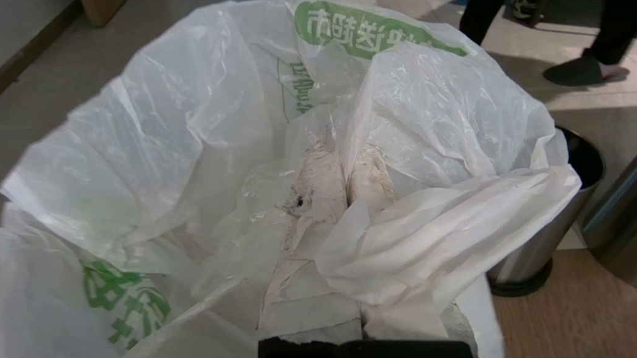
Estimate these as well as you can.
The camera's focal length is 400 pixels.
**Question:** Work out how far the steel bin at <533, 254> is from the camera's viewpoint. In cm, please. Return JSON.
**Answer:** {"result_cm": 76}

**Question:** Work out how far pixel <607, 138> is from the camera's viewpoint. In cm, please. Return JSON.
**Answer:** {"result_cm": 120}

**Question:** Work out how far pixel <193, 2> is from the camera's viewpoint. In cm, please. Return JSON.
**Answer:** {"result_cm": 213}

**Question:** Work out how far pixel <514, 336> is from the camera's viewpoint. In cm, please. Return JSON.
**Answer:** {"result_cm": 78}

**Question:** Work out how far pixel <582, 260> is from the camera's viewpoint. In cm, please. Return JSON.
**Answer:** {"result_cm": 90}

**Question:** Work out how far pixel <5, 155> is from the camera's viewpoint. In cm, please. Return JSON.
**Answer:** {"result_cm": 123}

